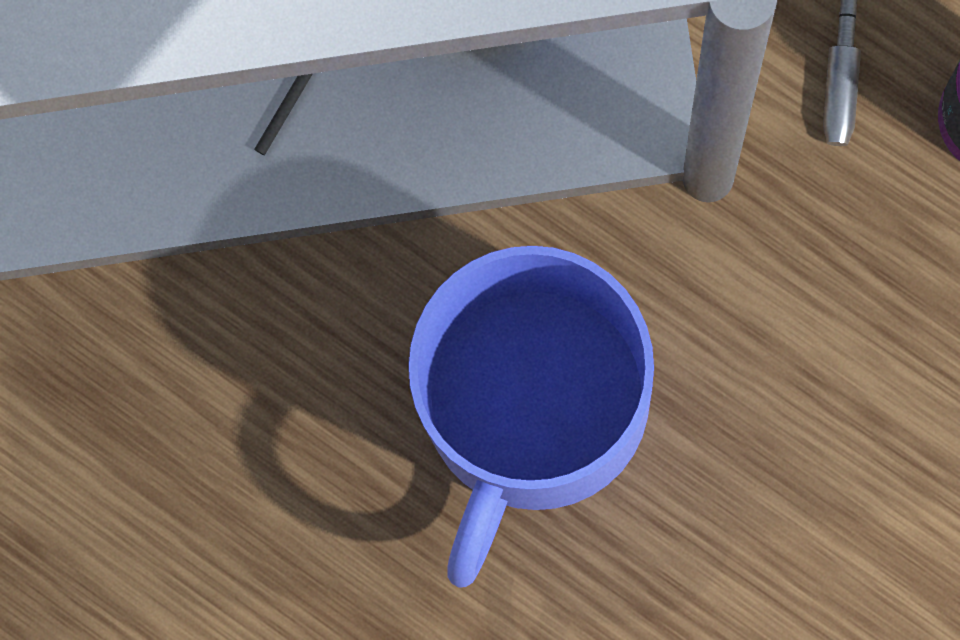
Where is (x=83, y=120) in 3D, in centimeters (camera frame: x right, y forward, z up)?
(-15.2, 116.5, 7.6)

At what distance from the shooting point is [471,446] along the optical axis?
1155 mm

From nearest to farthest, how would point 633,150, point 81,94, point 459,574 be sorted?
1. point 81,94
2. point 459,574
3. point 633,150

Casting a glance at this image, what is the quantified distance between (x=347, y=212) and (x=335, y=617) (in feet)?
0.503

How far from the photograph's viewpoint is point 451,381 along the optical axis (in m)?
1.159

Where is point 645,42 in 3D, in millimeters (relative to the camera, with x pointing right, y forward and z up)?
(63, 1161, 106)

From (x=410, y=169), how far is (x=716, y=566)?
19.0 centimetres

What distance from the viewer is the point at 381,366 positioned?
1165 millimetres

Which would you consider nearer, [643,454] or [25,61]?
[25,61]

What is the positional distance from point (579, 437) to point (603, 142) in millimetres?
112

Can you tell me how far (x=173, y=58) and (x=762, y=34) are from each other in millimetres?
174

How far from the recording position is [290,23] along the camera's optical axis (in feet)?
2.927

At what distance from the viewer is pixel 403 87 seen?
1162mm

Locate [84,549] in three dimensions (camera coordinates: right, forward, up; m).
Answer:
(-0.151, 1.160, -0.087)

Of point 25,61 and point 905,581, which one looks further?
point 905,581

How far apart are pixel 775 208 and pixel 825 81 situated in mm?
53

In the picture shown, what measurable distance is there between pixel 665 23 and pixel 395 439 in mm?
189

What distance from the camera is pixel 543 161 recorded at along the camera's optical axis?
3.793 ft

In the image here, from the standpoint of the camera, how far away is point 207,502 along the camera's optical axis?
1.160 m

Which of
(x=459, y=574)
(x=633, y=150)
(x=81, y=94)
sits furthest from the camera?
(x=633, y=150)

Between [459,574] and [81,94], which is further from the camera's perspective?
[459,574]

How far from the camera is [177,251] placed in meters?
1.168

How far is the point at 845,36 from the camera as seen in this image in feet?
3.827
